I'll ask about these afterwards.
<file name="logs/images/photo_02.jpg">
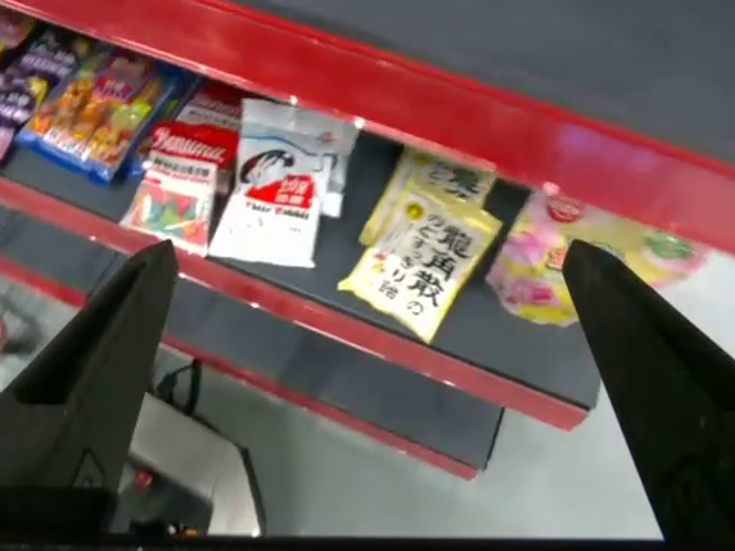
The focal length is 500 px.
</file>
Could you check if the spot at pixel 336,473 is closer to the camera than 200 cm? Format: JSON {"result": true}
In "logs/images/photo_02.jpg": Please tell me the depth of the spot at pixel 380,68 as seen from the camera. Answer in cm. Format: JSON {"result_cm": 24.4}
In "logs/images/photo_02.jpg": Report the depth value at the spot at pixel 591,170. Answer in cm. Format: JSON {"result_cm": 24.6}
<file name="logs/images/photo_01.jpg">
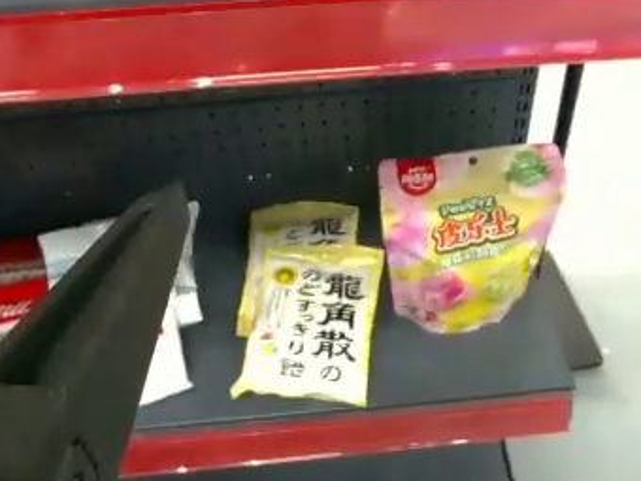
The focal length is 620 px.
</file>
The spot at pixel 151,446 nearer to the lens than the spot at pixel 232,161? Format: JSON {"result": true}
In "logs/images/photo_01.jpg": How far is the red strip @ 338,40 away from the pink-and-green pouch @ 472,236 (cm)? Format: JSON {"result_cm": 31.5}
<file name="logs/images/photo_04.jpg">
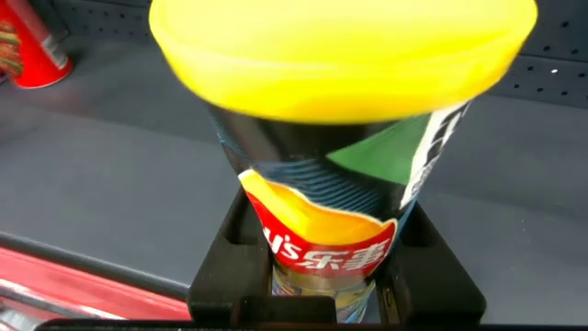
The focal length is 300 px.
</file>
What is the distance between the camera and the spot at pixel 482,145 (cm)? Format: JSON {"result_cm": 30.8}
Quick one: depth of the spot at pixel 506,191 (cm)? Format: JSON {"result_cm": 27.4}
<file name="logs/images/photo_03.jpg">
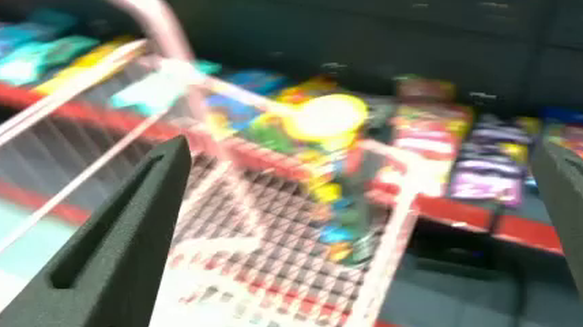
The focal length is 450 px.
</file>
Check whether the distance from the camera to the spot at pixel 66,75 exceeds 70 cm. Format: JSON {"result": true}
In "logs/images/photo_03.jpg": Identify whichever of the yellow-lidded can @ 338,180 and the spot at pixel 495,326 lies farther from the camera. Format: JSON {"result": "spot at pixel 495,326"}
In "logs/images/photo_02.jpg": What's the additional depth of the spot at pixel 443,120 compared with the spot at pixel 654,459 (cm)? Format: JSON {"result_cm": 15.5}
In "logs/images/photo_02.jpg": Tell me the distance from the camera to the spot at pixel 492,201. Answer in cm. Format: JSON {"result_cm": 69.4}
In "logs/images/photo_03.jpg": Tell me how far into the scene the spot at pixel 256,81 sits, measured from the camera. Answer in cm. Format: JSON {"result_cm": 103.6}
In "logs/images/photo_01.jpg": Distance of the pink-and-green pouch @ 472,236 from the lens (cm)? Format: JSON {"result_cm": 57.0}
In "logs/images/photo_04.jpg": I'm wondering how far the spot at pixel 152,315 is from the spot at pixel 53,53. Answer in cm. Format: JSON {"result_cm": 32.6}
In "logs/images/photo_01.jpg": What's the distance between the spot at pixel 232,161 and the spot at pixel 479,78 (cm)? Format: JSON {"result_cm": 30.7}
